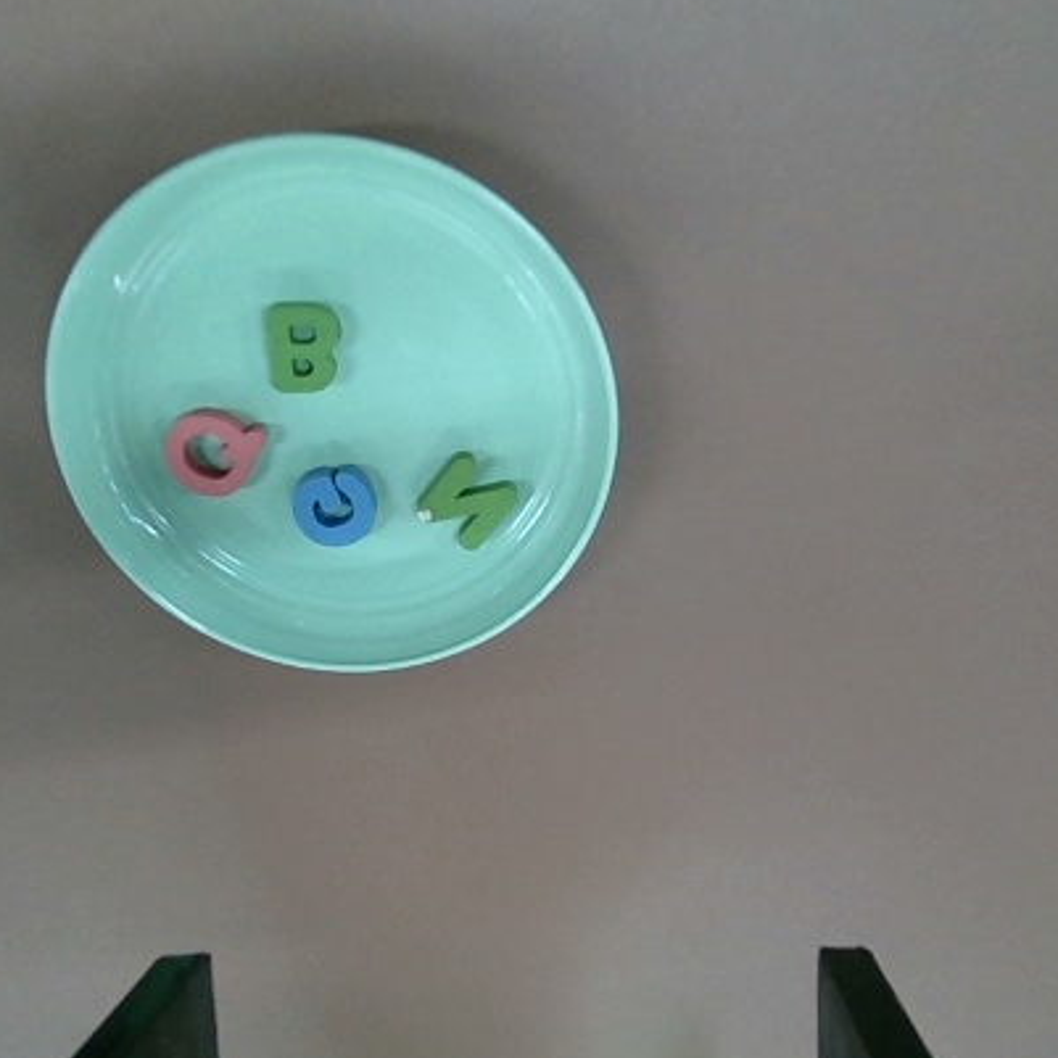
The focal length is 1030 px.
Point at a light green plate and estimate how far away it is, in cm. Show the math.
Location: (476, 352)
Edge pixels: (48, 402), (616, 402)
Span in the image = 616 - 48 = 568 px
Real span ≈ 19.6 cm
Distance = focal length · real span / span in the image = 1030 · 19.6 / 568 = 35.5 cm
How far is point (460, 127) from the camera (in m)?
0.34
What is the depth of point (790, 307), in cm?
37.7
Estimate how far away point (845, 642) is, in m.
0.45
